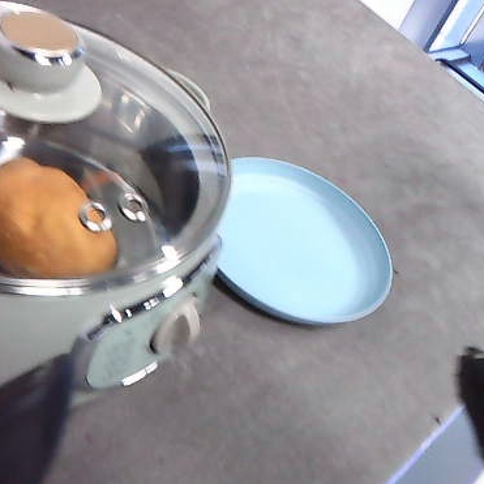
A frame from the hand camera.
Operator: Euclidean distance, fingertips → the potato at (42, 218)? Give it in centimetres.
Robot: 24.5 cm.
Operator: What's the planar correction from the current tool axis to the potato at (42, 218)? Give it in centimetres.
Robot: 12.8 cm left and 2.9 cm down.
